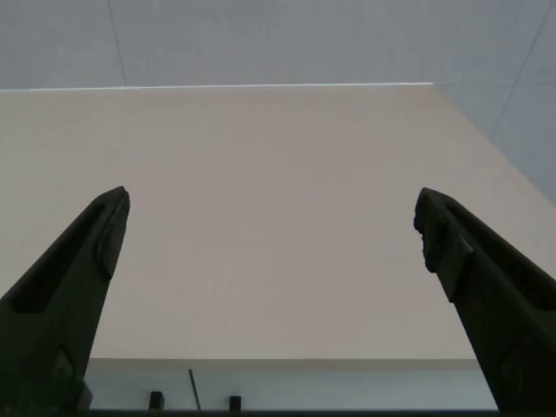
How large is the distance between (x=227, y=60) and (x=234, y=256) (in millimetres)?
497

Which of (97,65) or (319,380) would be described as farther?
(97,65)

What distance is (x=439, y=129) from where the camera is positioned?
0.595 meters

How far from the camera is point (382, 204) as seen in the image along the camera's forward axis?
46.0 centimetres

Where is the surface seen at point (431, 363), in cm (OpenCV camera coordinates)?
(12.8, 13.0, 32.5)

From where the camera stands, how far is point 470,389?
0.350m

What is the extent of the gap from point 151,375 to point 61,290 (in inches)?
10.95

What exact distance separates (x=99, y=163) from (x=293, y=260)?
0.986 feet

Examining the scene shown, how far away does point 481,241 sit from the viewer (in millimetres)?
99

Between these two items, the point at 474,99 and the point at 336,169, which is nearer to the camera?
the point at 336,169

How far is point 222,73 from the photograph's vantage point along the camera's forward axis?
0.749m

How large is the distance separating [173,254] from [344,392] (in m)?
0.210

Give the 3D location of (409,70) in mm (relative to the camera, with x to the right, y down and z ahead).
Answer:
(265, -282, 786)

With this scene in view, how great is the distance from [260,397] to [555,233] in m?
0.371

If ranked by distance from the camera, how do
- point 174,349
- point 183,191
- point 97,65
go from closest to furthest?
point 174,349 → point 183,191 → point 97,65

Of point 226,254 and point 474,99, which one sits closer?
point 226,254

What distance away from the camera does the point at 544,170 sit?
3.258ft

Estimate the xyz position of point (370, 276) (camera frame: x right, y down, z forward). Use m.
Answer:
(0.090, 0.068, 0.382)

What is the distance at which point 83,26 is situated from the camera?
2.226ft

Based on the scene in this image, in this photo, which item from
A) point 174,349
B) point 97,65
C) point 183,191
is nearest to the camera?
point 174,349

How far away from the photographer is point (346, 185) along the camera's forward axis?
1.581 feet

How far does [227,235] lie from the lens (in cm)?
40.9

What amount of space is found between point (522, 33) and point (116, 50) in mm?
790
